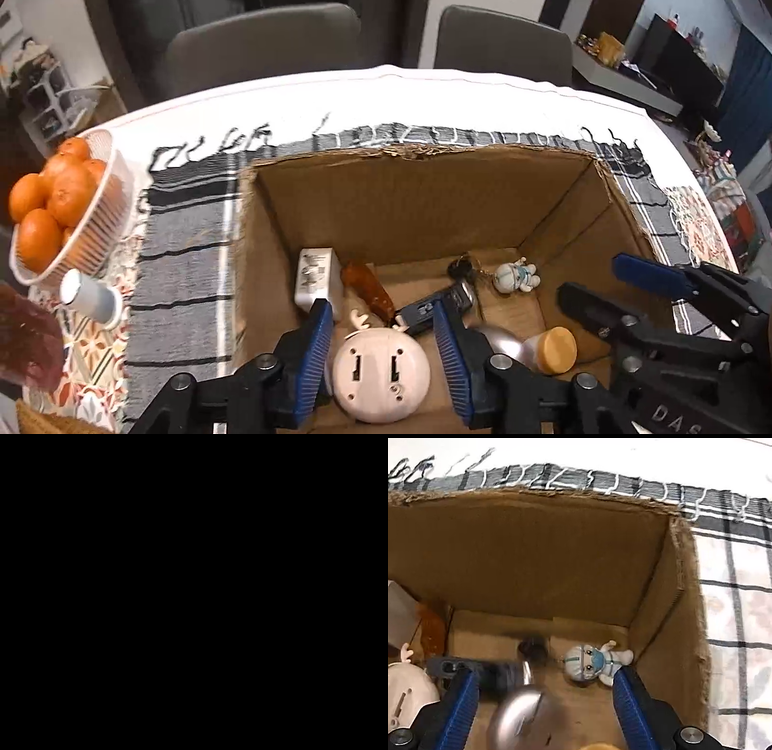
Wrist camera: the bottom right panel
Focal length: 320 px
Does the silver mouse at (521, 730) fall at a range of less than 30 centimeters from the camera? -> yes
